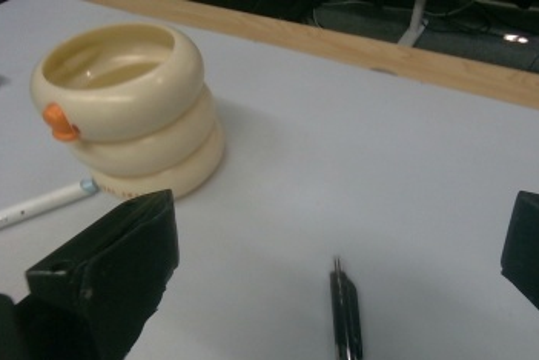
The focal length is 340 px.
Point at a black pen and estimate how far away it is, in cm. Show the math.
Location: (346, 316)
Endpoints: (333, 314), (358, 311)
Apparent span = √((358 - 333)² + (314 - 311)²) = 25 px
Real span ≈ 1.5 cm
Depth = focal length · real span / apparent span = 340 · 1.5 / 25 = 20.4 cm
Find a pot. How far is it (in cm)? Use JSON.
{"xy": [126, 108], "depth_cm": 18.6}
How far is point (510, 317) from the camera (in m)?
0.196
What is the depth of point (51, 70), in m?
0.203
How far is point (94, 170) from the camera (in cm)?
22.4
